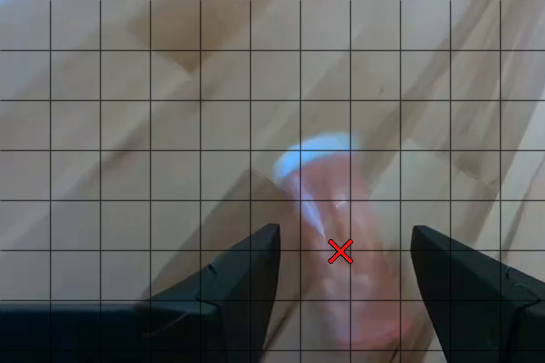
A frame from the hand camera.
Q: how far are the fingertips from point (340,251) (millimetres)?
Measured from the fingertips, point (340,251) is 5 mm away.
